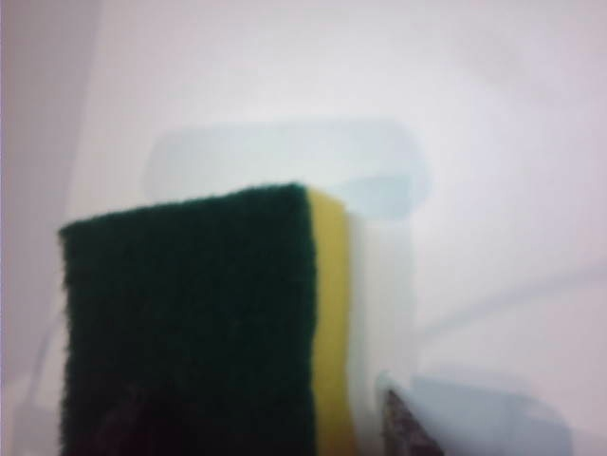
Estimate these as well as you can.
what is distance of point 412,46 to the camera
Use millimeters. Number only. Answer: 116
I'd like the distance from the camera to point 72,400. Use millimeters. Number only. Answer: 105
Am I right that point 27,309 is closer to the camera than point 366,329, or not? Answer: no
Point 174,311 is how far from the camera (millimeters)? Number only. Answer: 97
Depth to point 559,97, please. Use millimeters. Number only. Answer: 101
